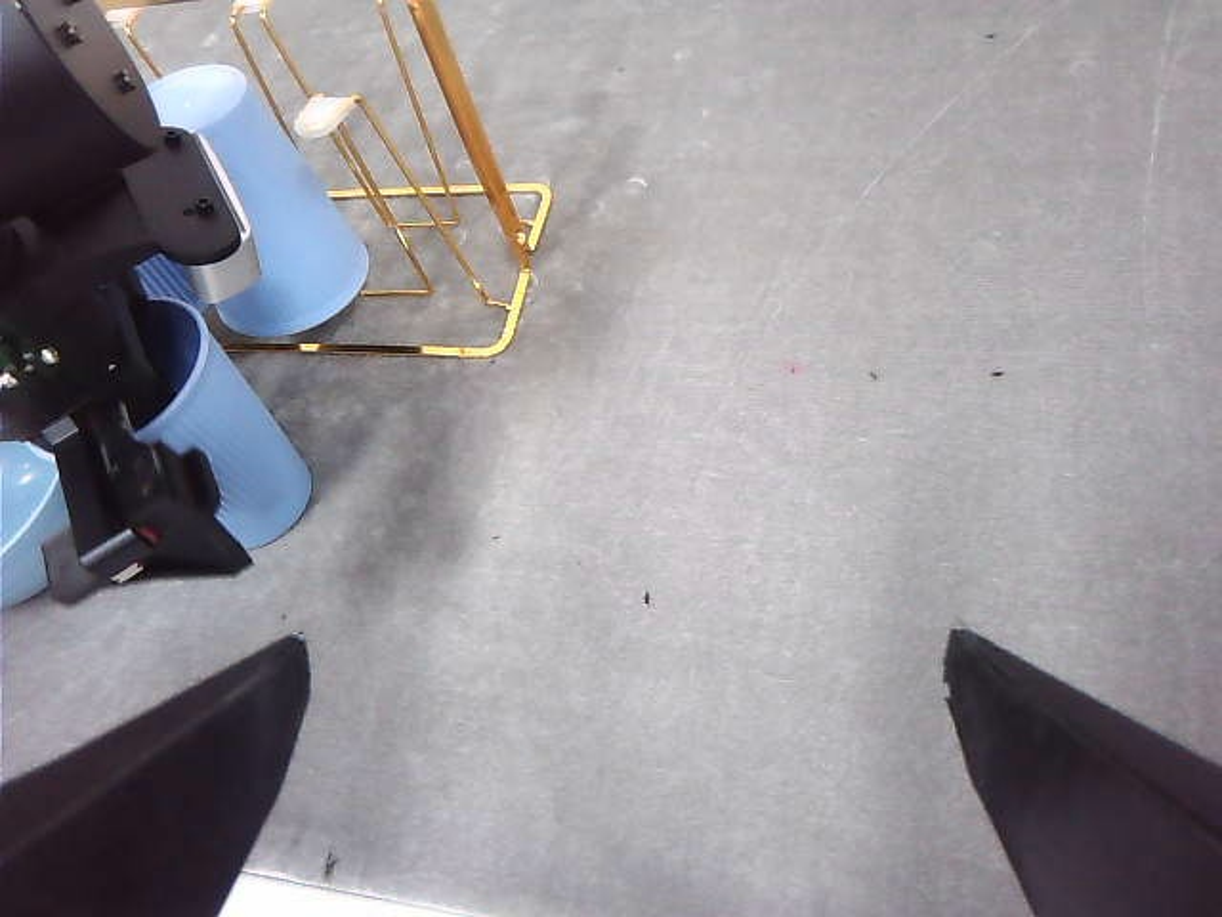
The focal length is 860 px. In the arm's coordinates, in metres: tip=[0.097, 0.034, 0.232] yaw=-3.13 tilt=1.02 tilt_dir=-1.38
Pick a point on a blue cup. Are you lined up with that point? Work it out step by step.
Blue cup: at (312, 256)
Spot straight below the gripper: (799, 904)
Error right in the picture ≈ -0.195 m
Error up in the picture ≈ 0.276 m
Picture right, in the arm's axes = (cos(yaw), sin(yaw)) = (cos(-3.13), sin(-3.13)) = (-1.000, -0.012)
Picture up, in the arm's axes = (-sin(yaw), cos(yaw)) = (0.012, -1.000)
Move = error right · picture right + error up · picture up = -0.195 · (-1.000, -0.012) + 0.276 · (0.012, -1.000) = (0.198, -0.274) m
Goal = tip + move = (0.097, 0.034) + (0.198, -0.274) = (0.295, -0.240) m
Distance to move = √(0.198² + (-0.274)²) = 0.338 m
Lined up (within 0.02 m)? 0.338 ≥ 0.02, so no
